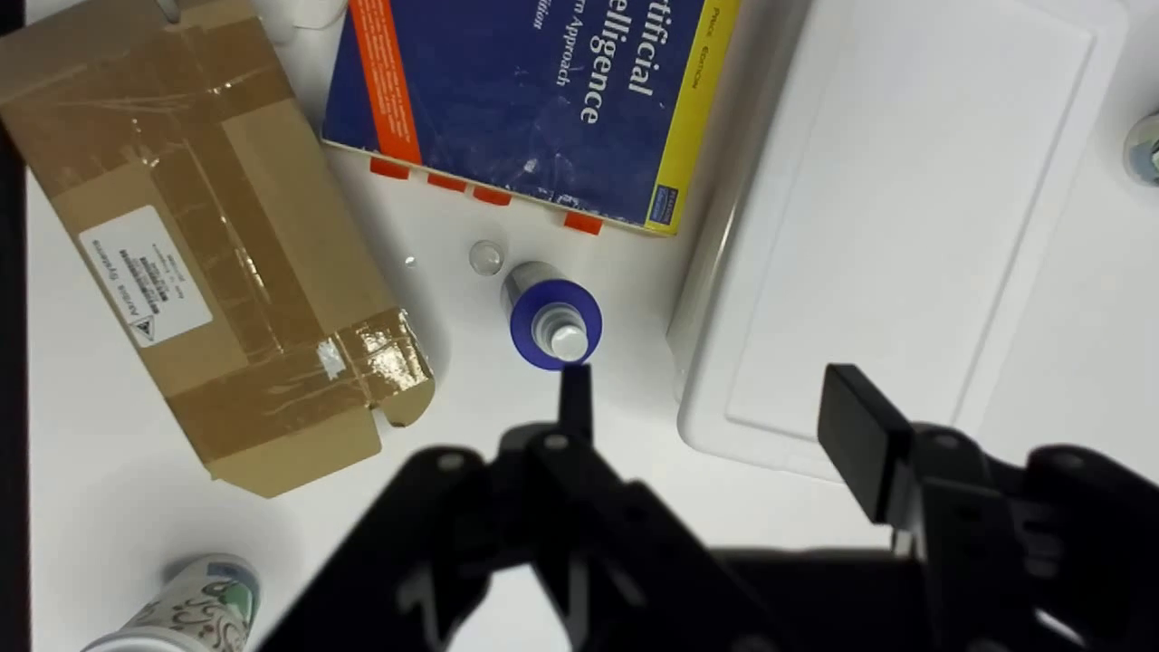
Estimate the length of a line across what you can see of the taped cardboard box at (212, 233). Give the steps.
Real size ≈ 15.4 cm
Edges: (100, 290), (331, 174)
Size in pixels = √((331 − 100)² + (290 − 174)²) = 258 px
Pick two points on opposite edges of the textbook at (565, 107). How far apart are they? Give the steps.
Real size ≈ 23.9 cm
Edges: (330, 89), (707, 118)
Size in pixels = √((707 − 330)² + (118 − 89)²) = 378 px
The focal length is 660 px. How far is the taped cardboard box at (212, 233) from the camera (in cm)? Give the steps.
Distance from the camera = focal length × real size ÷ size in pixels = 660 × 15.4 ÷ 258 = 39.4 cm
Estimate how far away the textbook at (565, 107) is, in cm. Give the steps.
Distance from the camera = focal length × real size ÷ size in pixels = 660 × 23.9 ÷ 378 = 41.7 cm
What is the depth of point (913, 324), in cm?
42.5
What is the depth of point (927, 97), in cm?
40.0
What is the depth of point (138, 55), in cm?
36.9
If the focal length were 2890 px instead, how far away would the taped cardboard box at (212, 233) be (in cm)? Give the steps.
Distance from the camera = focal length × real size ÷ size in pixels = 2890 × 15.4 ÷ 258 = 172.5 cm
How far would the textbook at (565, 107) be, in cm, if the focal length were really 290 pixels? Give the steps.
Distance from the camera = focal length × real size ÷ size in pixels = 290 × 23.9 ÷ 378 = 18.3 cm
